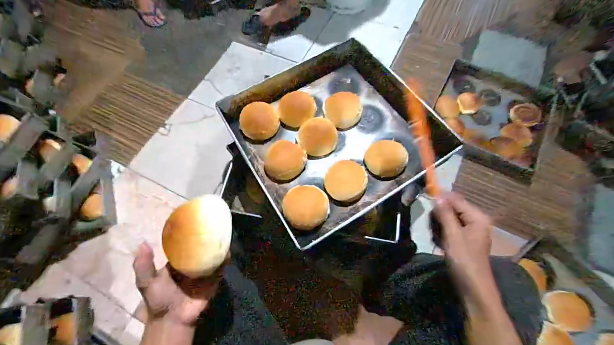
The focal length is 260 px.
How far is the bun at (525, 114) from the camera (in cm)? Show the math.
Edge pixels: (509, 114), (541, 114)
Actual size ≈ 13.7 cm
Size in pixels = 541 - 509 = 32 px
Depth = focal length * actual size / size in pixels = 260 * 13.7 / 32 = 111.3 cm
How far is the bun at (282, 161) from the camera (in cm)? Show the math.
Edge pixels: (263, 161), (306, 161)
Actual size ≈ 9.9 cm
Size in pixels = 306 - 263 = 43 px
Depth = focal length * actual size / size in pixels = 260 * 9.9 / 43 = 59.9 cm
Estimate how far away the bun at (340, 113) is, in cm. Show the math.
Edge pixels: (323, 109), (362, 109)
Actual size ≈ 10.0 cm
Size in pixels = 362 - 323 = 39 px
Depth = focal length * actual size / size in pixels = 260 * 10.0 / 39 = 66.7 cm
